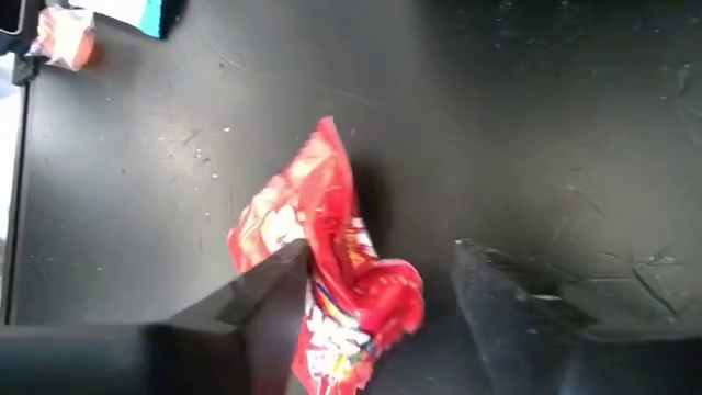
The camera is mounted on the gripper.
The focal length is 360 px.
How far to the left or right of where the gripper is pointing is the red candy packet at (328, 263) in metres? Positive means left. 0.016
